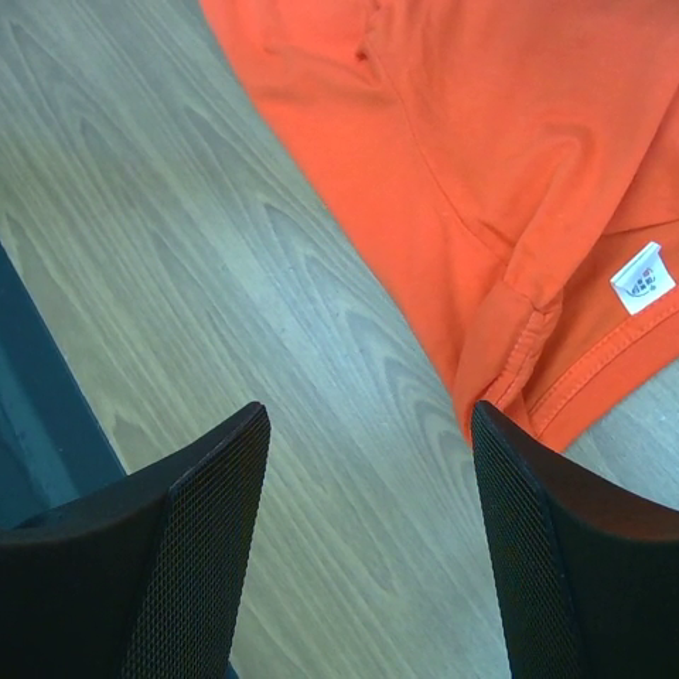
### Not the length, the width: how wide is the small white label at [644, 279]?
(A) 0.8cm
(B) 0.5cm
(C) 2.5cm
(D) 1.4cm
(C) 2.5cm

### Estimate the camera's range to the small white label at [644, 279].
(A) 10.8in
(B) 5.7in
(A) 10.8in

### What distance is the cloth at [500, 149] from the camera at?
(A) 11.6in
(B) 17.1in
(A) 11.6in

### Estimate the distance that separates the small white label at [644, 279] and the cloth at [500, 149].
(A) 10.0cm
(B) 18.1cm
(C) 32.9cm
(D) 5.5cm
(A) 10.0cm

